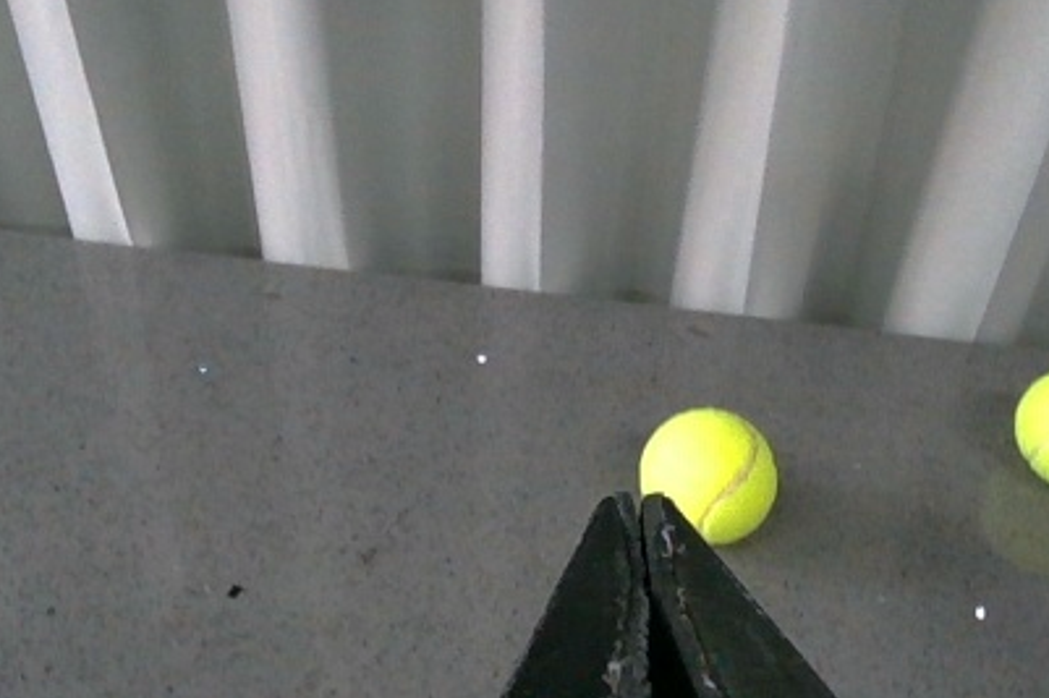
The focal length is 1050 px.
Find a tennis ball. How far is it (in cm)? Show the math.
Pixel: (710, 461)
Endpoints: (660, 429), (768, 511)
Apparent span = sqrt((768 - 660)**2 + (511 - 429)**2) = 136 px
Real span ~ 6.5 cm
Depth = focal length * real span / apparent span = 1050 * 6.5 / 136 = 50.2 cm
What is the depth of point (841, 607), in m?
0.50
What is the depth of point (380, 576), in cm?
50.2
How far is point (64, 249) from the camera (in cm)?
74.7
